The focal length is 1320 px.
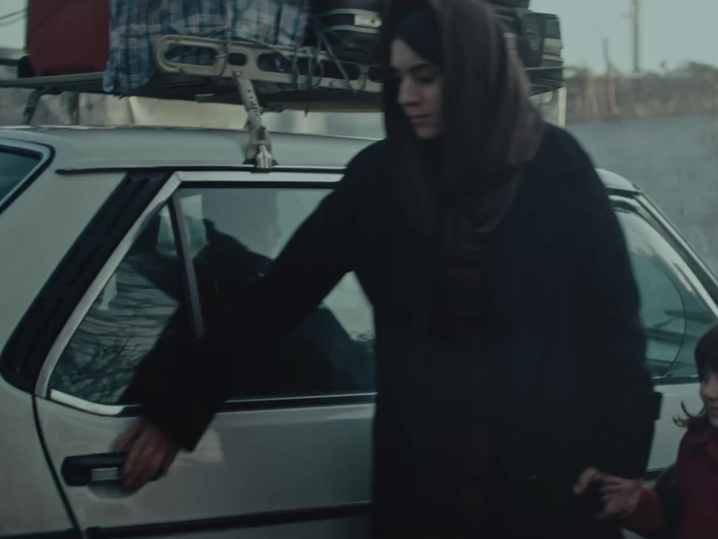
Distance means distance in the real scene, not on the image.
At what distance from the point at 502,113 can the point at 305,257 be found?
1.48 ft

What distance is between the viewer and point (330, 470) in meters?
2.51

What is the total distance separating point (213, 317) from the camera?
8.12 feet

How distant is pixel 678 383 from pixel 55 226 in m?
1.44

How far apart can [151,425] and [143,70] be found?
832mm

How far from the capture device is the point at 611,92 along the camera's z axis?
21653mm

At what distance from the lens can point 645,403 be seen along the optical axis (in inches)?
90.1

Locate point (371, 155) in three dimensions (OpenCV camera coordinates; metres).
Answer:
(0.02, -0.21, 2.42)

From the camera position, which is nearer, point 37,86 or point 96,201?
point 96,201

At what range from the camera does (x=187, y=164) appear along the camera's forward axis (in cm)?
256

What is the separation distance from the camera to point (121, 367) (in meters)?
2.41

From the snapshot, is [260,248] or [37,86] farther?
[37,86]

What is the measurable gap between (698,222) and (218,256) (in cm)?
1389

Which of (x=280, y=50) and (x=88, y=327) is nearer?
(x=88, y=327)

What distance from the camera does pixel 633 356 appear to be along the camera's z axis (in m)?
2.28

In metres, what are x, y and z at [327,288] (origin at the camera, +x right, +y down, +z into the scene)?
(-0.06, 0.04, 2.47)

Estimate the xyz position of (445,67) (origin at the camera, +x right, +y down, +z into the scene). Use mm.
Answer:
(148, -346, 2253)

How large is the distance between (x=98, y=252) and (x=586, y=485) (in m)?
0.96

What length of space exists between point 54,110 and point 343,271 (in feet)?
18.9

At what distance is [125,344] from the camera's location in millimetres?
2427

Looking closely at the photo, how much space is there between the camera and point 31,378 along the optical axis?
2265 mm
